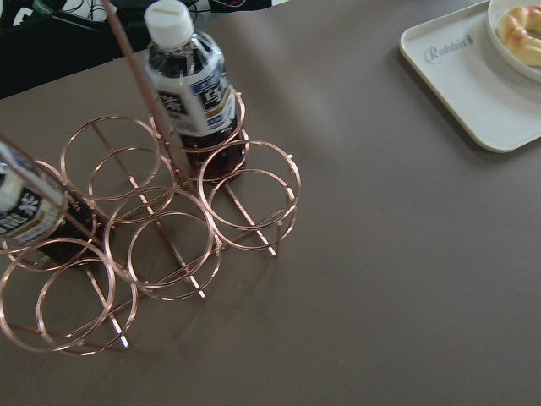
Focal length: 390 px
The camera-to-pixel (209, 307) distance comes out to 16.0 inches.
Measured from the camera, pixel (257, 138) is 19.3 inches away.
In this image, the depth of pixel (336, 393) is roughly 14.9 inches.
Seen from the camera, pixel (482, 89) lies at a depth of 21.0 inches.
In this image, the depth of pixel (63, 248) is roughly 14.9 inches.
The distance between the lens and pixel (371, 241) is 17.4 inches.
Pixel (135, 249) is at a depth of 16.8 inches.
